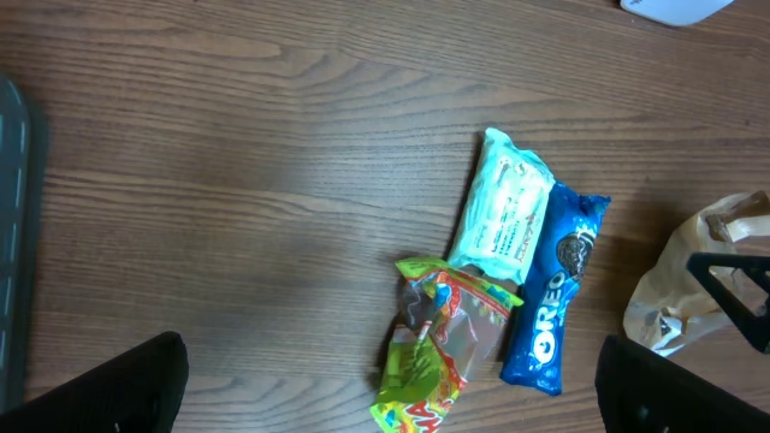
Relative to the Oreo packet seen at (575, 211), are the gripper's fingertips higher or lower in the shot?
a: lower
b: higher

a

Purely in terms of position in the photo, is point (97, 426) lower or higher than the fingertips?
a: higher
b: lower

b

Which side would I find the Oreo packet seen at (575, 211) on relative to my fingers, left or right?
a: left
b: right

b

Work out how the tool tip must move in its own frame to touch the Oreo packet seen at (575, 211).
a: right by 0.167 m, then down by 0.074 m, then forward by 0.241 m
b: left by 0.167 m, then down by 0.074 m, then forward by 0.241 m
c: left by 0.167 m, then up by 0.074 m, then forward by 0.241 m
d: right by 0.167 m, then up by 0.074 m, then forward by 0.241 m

a

